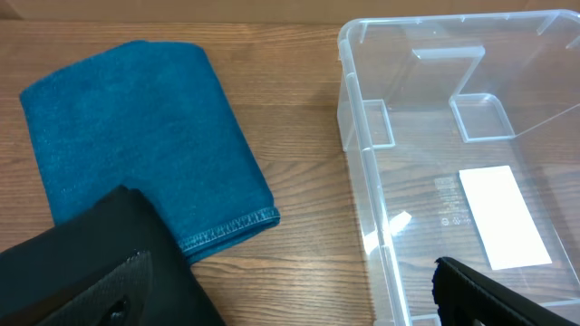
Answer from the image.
Prompt: How much lateral travel brings the tool tip in line with the container near (459, 100) (centimetres)? Just the number. Use signs: + is right.
Response: 24.4

Prompt: The blue denim cloth near (133, 127) sideways from the fingers: how far (centimetres)? Just the number. Positive means right.
Response: -18.6

Prompt: What is the projected distance from the fingertips to the blue denim cloth near (133, 127) along the approach direction (centimetres)? Just the number.
Response: 25.9

